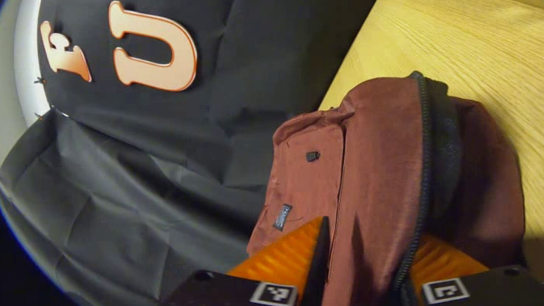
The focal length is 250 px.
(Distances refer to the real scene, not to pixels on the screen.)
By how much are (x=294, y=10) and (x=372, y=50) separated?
0.679ft

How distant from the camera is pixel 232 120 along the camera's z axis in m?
0.72

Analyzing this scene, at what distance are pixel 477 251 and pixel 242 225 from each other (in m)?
0.69

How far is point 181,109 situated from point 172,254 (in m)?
0.51

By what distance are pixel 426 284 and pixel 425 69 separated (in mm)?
255

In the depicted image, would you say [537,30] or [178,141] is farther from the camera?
[178,141]

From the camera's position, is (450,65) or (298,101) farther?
(298,101)

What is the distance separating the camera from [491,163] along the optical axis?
10.4 cm

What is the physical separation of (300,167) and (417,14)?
0.986 feet

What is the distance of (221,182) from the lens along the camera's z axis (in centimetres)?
76.4

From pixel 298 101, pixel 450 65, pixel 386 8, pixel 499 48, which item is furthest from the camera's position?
pixel 298 101

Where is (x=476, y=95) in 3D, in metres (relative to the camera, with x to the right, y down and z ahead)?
(0.164, -0.049, 0.143)

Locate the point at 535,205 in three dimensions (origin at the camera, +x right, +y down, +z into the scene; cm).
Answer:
(14.7, 4.8, 7.8)

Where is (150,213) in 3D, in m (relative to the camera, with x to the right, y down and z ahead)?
(-0.404, 0.229, 0.700)

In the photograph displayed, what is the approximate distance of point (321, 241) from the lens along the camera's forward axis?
12.0 cm

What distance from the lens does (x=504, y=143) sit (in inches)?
4.00

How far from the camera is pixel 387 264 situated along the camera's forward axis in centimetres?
9.0

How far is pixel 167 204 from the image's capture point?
0.70m

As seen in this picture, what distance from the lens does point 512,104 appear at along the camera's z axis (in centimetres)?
10.5

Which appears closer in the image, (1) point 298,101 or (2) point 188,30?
(2) point 188,30

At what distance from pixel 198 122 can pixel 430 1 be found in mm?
690

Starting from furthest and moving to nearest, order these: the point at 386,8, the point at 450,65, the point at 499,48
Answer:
the point at 386,8 > the point at 450,65 > the point at 499,48

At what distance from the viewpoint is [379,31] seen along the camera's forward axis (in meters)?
0.37
